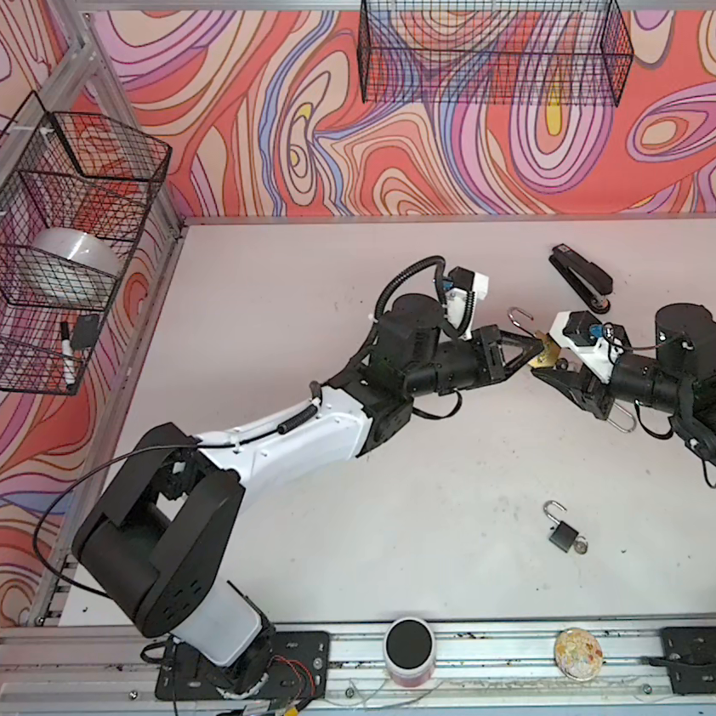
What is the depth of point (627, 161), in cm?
119.0
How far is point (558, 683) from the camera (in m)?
0.736
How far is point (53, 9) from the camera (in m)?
0.905
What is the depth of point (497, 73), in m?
1.053
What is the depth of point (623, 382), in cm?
70.8
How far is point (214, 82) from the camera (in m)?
1.048
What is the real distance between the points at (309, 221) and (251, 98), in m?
0.285
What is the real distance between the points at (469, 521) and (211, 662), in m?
0.370
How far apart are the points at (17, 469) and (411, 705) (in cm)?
58.2
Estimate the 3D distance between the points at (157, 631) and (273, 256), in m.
0.910
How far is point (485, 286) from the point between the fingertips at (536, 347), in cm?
10.4
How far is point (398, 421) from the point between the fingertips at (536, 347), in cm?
22.4
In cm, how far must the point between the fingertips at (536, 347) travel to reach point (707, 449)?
24.9
